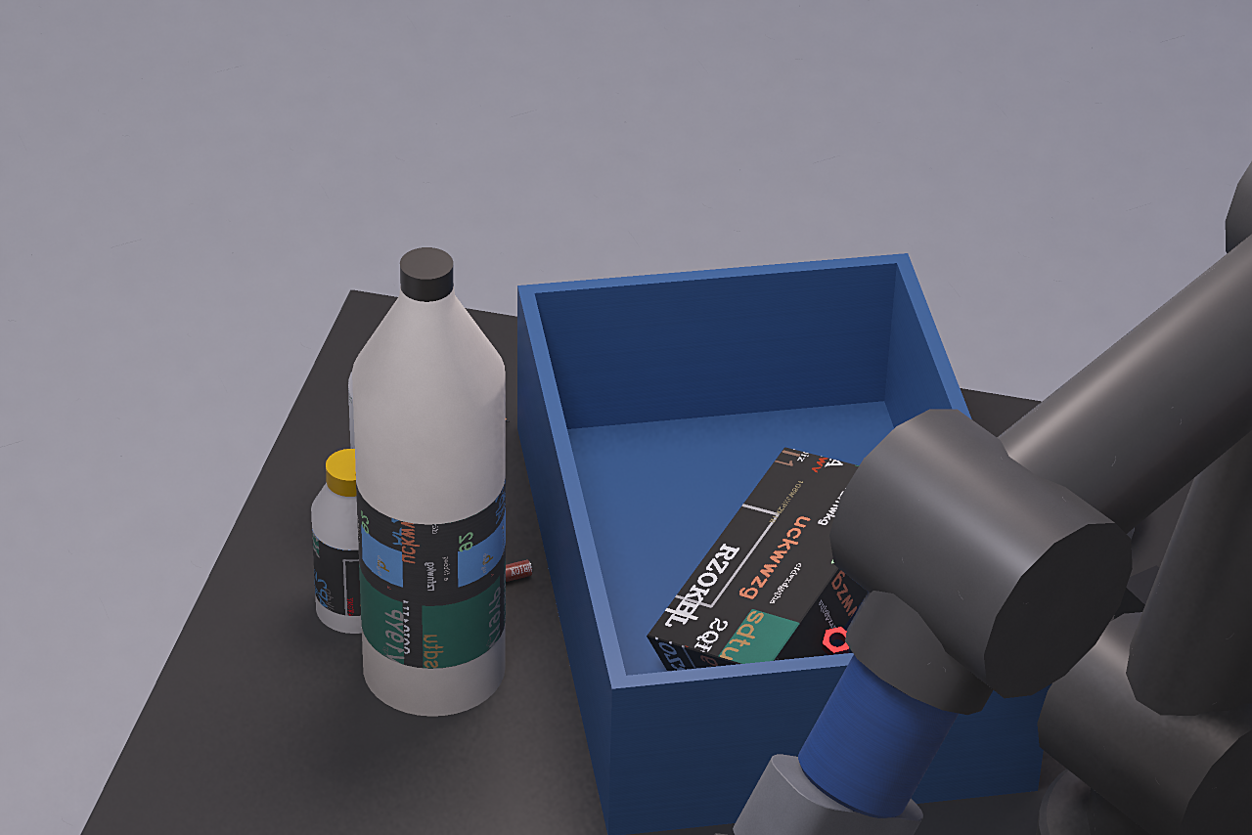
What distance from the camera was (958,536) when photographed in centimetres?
161.0

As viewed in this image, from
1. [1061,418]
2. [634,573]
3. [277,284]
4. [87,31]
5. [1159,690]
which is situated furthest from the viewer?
[87,31]

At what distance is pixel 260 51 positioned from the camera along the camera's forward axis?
12.183ft

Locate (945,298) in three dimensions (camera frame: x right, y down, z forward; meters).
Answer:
(0.320, -0.119, 3.394)

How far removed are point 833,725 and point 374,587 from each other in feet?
1.404

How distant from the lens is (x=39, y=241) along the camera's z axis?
3434 mm

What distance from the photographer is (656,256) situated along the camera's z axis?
3438mm

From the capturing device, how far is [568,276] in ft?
11.185

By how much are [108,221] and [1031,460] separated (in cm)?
197.2

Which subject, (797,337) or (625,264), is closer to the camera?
(797,337)

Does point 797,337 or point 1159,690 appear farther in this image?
point 797,337

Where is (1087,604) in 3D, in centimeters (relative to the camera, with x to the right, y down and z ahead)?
(22.3, 9.1, 164.1)

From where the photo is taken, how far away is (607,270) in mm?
3418

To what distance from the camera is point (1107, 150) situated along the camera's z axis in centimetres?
360.2

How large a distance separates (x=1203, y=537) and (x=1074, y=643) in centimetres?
19.9

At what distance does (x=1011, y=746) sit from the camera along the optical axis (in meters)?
1.995

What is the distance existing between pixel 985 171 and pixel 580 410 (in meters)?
1.391
